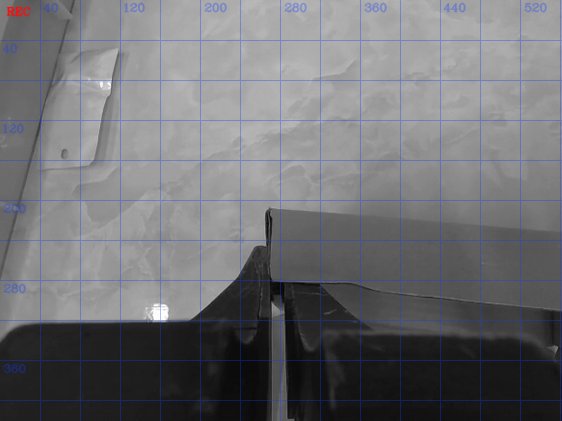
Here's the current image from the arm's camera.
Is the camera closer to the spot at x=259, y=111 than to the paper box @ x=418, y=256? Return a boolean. False
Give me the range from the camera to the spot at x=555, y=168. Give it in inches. 7.3
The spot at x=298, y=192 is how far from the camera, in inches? 7.8
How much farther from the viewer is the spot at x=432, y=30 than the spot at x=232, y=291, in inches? 4.5
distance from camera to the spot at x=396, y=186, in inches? 7.6
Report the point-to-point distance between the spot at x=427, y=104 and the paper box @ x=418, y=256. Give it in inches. 4.7
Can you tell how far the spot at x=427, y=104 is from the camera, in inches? 7.9
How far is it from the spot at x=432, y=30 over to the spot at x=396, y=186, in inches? 3.8
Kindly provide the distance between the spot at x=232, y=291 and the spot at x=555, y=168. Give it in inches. 7.0
